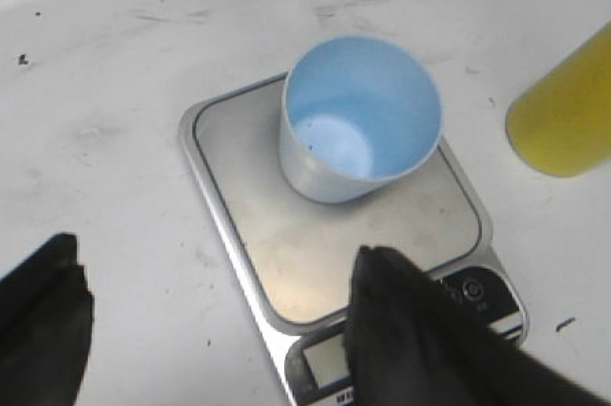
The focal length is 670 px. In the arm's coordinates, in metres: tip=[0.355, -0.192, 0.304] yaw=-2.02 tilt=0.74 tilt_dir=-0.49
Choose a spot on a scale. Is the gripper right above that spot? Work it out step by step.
Scale: at (293, 246)
Where the gripper would land: (193, 382)
Offset right in the image ~ 0.051 m
Offset up in the image ~ 0.070 m
Image right, in the arm's axes = (cos(yaw), sin(yaw)) = (cos(-2.02), sin(-2.02)) = (-0.434, -0.901)
Image up, in the arm's axes = (-sin(yaw), cos(yaw)) = (0.901, -0.434)
Move = offset right * image right + offset up * image up = 0.051 * (-0.434, -0.901) + 0.070 * (0.901, -0.434) = (0.041, -0.076) m
Goal = tip + move = (0.355, -0.192) + (0.041, -0.076) = (0.396, -0.268) m
Distance to move = sqrt(0.041**2 + (-0.076)**2) = 0.086 m
Lined up (within 0.02 m)? 0.086 >= 0.02, so no
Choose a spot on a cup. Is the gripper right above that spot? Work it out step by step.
Cup: at (360, 125)
Where the gripper would land: (193, 382)
Offset right in the image ~ 0.087 m
Offset up in the image ~ 0.135 m
Image right, in the arm's axes = (cos(yaw), sin(yaw)) = (cos(-2.02), sin(-2.02)) = (-0.434, -0.901)
Image up, in the arm's axes = (-sin(yaw), cos(yaw)) = (0.901, -0.434)
Move = offset right * image right + offset up * image up = 0.087 * (-0.434, -0.901) + 0.135 * (0.901, -0.434) = (0.084, -0.137) m
Goal = tip + move = (0.355, -0.192) + (0.084, -0.137) = (0.439, -0.329) m
Distance to move = sqrt(0.084**2 + (-0.137)**2) = 0.161 m
Lined up (within 0.02 m)? 0.161 >= 0.02, so no
